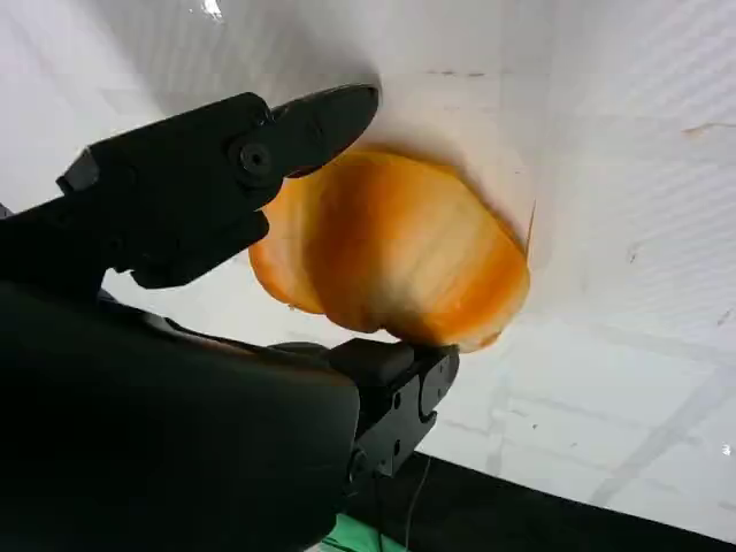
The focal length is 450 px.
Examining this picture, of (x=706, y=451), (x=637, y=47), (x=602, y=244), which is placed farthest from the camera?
(x=706, y=451)

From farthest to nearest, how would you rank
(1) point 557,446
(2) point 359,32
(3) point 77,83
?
(1) point 557,446 → (3) point 77,83 → (2) point 359,32

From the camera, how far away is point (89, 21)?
0.158m

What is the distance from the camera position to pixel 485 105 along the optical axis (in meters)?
0.125

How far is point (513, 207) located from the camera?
5.94 inches

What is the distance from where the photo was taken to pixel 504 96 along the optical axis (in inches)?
4.76

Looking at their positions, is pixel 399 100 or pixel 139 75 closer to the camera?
pixel 399 100

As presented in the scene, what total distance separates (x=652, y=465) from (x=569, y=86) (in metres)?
0.264

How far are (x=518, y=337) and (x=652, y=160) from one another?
0.113 metres

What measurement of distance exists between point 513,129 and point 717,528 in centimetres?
35.8

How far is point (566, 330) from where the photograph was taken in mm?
195

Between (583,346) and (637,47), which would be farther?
(583,346)

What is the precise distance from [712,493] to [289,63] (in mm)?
341

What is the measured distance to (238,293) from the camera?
291mm

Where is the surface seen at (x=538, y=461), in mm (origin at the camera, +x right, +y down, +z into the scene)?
(131, 140, 345)

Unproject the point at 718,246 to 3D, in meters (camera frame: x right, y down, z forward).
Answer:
(0.103, -0.010, 0.132)

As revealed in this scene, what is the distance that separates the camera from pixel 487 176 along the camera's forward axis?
14.6 cm

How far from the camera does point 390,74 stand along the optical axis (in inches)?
5.05

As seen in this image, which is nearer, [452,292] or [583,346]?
[452,292]

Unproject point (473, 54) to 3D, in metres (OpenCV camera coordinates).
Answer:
(0.027, -0.058, 0.115)

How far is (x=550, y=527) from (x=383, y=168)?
0.686m

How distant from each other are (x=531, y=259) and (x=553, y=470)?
254 mm

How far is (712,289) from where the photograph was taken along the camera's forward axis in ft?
0.478
